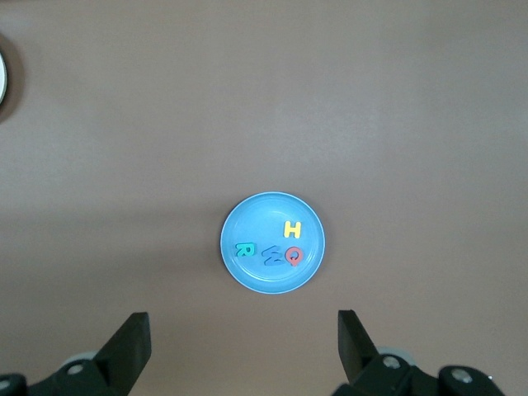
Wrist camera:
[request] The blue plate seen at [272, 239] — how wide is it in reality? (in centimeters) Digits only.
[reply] 19.7
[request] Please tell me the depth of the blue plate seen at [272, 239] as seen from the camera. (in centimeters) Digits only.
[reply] 62.3
